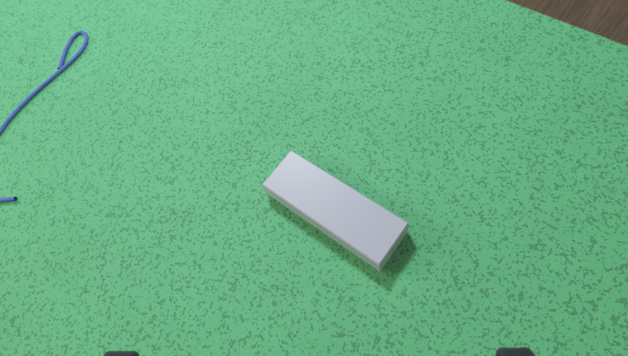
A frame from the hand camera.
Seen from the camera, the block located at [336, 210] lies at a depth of 26.5 centimetres.
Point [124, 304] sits 27.6 centimetres from the camera.
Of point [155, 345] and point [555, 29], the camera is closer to point [155, 345].
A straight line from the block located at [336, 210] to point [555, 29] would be 22.6 centimetres long.
